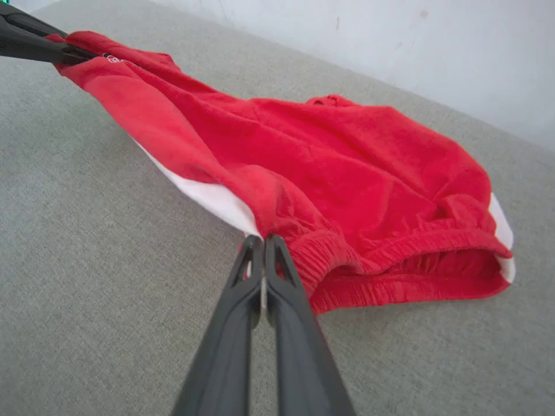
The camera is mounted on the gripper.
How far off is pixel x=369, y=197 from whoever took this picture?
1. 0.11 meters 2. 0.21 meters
2
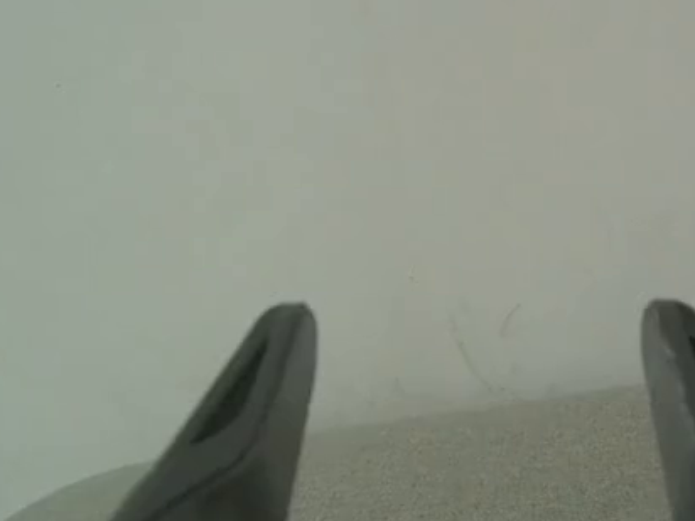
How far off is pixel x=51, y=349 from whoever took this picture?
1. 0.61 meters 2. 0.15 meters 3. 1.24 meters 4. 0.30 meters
1
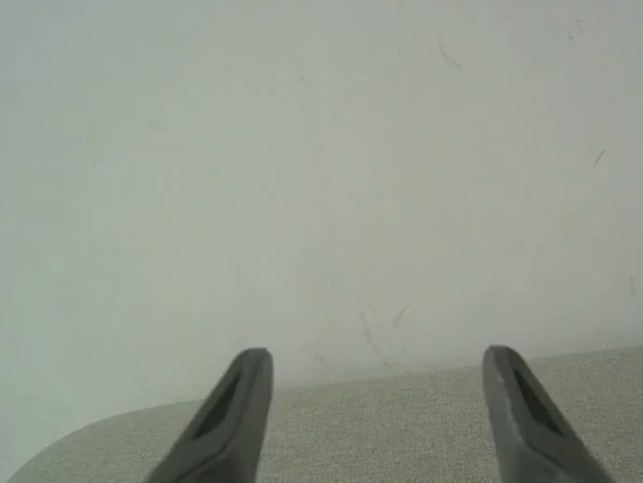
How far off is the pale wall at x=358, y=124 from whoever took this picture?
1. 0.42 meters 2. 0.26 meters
1
